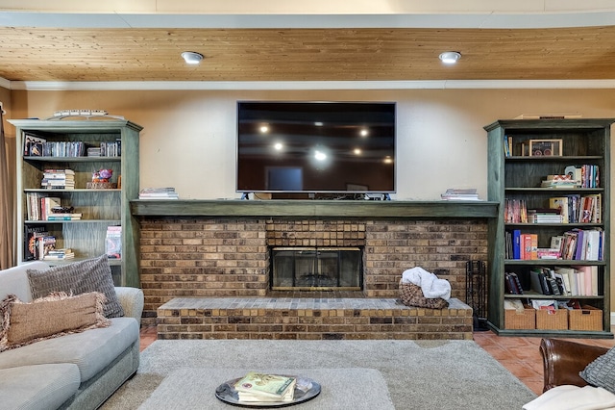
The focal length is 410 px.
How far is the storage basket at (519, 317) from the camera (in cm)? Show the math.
Opposite edges: (504, 319), (535, 319)
Physical size ≈ 29.2 cm
Size in the image = 535 - 504 = 31 px
Distance = focal length × physical size / size in the image = 410 × 29.2 / 31 = 386.2 cm
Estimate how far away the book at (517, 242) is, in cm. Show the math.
Opposite edges: (516, 229), (516, 259)
Physical size ≈ 28.2 cm
Size in the image = 259 - 229 = 30 px
Distance = focal length × physical size / size in the image = 410 × 28.2 / 30 = 385.4 cm
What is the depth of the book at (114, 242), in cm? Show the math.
Opposite edges: (113, 225), (113, 258)
Physical size ≈ 31.5 cm
Size in the image = 258 - 225 = 33 px
Distance = focal length × physical size / size in the image = 410 × 31.5 / 33 = 391.4 cm
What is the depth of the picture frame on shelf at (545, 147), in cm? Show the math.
Opposite edges: (528, 148), (562, 147)
Physical size ≈ 32.9 cm
Size in the image = √((562 - 528)² + (148 - 147)²) = 34 px
Distance = focal length × physical size / size in the image = 410 × 32.9 / 34 = 396.7 cm
